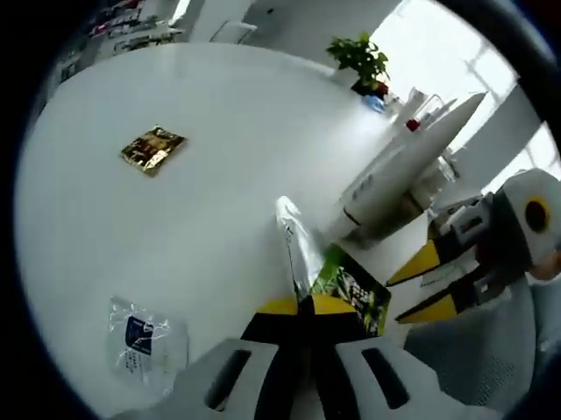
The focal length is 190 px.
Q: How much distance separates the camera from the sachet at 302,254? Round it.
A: 15 cm
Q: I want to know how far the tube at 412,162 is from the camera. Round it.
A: 11 cm
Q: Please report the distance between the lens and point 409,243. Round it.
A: 24 cm
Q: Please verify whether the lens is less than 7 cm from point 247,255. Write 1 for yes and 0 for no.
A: 0
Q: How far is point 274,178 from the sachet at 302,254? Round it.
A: 9 cm
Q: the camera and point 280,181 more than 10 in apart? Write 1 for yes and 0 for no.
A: 0
